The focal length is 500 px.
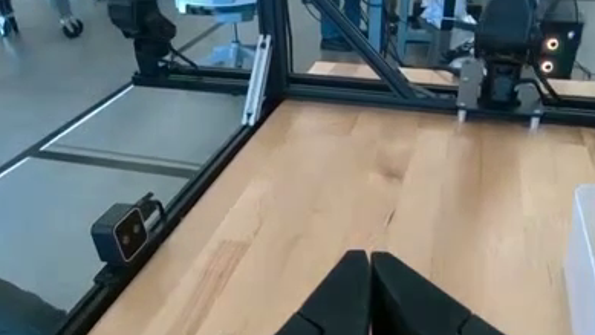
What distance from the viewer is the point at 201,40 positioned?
3.270m

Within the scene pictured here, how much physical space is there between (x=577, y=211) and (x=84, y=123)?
268.2 cm

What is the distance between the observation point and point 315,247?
0.522m

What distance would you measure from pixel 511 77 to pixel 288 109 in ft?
1.141

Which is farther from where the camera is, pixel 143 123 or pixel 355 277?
pixel 143 123

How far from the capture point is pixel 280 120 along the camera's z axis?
0.786 m

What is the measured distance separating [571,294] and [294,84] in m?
0.565

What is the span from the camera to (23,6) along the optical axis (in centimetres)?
488.3

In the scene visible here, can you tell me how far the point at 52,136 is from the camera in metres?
2.564

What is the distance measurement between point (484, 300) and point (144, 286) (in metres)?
0.323

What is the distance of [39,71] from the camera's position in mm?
3437

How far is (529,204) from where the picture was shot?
56.4 cm

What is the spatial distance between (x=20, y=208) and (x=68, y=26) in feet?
7.134

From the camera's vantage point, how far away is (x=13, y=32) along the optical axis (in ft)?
13.405

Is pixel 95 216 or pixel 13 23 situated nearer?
pixel 95 216

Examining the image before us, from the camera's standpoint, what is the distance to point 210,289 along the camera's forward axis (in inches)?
18.72

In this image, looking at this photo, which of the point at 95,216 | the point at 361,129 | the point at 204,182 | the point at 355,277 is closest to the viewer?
the point at 355,277

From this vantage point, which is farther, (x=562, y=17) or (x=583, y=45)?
(x=583, y=45)

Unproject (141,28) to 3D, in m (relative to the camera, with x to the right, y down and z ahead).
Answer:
(-0.260, -0.233, 0.858)

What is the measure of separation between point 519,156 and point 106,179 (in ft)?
6.319

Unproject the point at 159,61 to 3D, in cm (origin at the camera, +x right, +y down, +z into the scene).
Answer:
(-24.4, -18.8, 91.0)

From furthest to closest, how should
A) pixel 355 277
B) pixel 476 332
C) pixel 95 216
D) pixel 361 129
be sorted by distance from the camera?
pixel 95 216, pixel 361 129, pixel 355 277, pixel 476 332

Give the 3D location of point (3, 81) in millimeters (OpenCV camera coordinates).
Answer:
(-1875, -545, 3297)
